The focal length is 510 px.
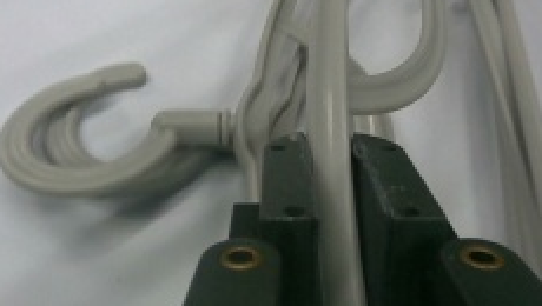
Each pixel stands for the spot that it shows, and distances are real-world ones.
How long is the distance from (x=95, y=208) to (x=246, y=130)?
0.201ft

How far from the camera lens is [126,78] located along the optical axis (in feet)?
0.715

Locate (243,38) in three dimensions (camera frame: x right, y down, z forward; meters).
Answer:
(-0.013, -0.054, 0.243)

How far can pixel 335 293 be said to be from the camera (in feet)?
0.265

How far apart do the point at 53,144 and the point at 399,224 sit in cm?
16.1

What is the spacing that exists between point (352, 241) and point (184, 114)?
11.7 centimetres

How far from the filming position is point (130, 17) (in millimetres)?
243

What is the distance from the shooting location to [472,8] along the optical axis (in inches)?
10.06

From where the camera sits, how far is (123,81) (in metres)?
0.217

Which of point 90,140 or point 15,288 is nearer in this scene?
point 15,288

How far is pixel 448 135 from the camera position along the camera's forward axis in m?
0.220

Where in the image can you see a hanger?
(331, 107)

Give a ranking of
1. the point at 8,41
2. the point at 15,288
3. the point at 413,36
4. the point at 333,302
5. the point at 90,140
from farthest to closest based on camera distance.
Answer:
the point at 413,36, the point at 8,41, the point at 90,140, the point at 15,288, the point at 333,302

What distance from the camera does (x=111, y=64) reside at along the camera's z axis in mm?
226

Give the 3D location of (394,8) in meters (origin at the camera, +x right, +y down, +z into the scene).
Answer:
(0.065, -0.076, 0.264)

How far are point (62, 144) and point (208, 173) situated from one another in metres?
0.056

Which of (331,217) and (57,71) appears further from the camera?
(57,71)

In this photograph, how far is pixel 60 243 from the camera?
178mm
